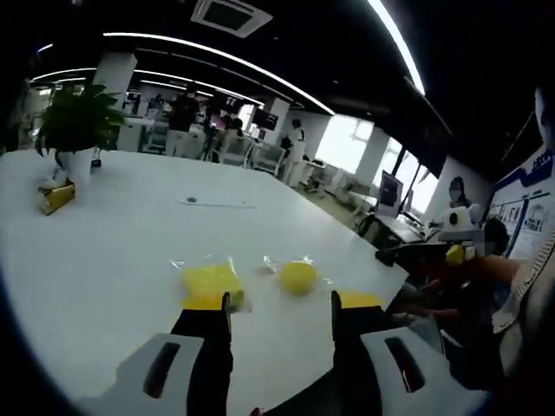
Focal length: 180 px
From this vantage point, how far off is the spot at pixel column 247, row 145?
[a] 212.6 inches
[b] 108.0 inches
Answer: b
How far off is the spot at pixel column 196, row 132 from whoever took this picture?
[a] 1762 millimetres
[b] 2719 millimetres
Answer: b
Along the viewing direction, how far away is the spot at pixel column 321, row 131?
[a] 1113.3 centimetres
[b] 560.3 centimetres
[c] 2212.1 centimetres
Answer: b
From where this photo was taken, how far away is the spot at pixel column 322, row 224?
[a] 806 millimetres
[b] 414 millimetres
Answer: a
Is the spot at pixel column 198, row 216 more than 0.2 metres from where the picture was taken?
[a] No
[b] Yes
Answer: b
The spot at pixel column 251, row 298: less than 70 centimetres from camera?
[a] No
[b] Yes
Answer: b
